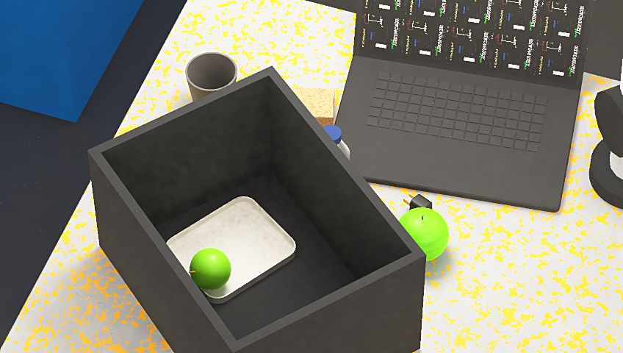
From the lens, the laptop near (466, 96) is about 337 cm away.
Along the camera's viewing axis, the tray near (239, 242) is 321 cm out.
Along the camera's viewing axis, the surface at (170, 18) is 444 cm out.
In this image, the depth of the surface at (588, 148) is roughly 333 cm.
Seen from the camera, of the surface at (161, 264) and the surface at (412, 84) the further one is the surface at (412, 84).
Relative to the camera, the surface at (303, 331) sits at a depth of 289 cm.
